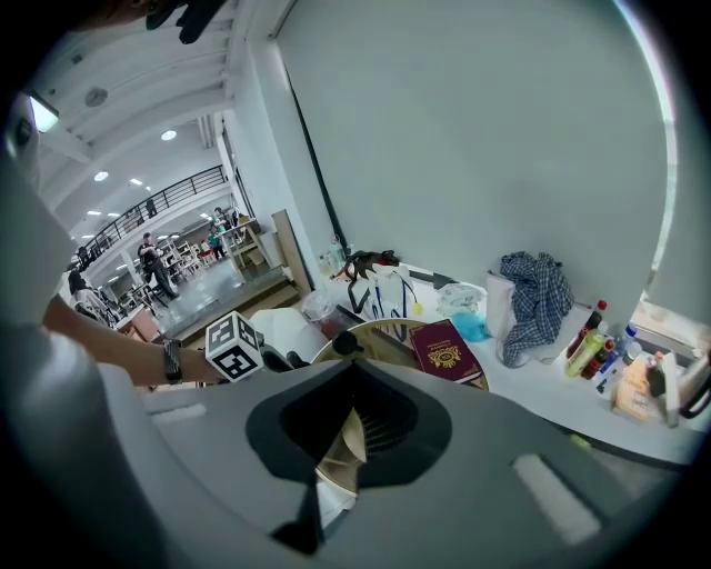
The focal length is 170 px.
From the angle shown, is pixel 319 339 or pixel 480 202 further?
pixel 319 339

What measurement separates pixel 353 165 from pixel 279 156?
0.591 meters

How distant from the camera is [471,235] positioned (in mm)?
570

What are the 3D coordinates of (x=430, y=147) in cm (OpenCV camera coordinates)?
(28.4, -49.9, 51.6)

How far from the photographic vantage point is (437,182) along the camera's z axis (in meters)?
0.579

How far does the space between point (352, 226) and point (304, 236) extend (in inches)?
16.61

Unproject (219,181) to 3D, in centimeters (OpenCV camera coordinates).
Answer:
(-481.7, -339.6, 448.1)

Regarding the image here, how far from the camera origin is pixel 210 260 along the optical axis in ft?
15.045

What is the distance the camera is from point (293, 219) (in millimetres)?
1353

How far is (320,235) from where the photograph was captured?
135.0 centimetres

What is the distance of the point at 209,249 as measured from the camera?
458.6 cm

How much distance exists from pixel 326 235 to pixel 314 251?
0.555 feet

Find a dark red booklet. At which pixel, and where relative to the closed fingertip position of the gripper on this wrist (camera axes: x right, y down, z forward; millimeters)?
[444, 350], offset (283, 173, 358)

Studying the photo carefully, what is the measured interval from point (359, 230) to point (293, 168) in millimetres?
688

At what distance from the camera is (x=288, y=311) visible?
3.053 ft

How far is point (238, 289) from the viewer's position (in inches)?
84.92

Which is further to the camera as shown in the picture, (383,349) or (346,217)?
(346,217)

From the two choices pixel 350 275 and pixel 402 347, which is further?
pixel 350 275
